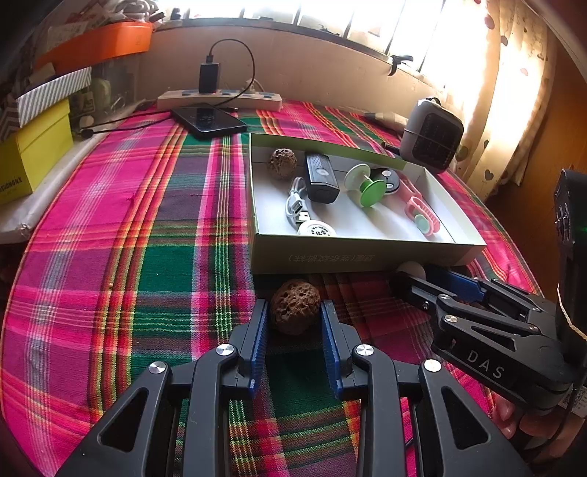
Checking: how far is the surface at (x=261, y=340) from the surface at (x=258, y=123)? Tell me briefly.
Just about 0.333 meters.
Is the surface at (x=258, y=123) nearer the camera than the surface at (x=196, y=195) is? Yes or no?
no
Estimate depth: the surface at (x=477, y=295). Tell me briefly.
Maybe 0.127 meters.
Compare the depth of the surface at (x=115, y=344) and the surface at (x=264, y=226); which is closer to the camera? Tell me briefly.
The surface at (x=115, y=344) is closer.
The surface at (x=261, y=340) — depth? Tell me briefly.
Around 0.091 meters.
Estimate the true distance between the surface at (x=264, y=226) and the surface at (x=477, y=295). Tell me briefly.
It comes to 0.175 meters.
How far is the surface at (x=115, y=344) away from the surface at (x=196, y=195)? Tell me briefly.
Looks like 0.137 meters.
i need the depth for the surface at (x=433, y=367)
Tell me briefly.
The depth is 0.062 meters.
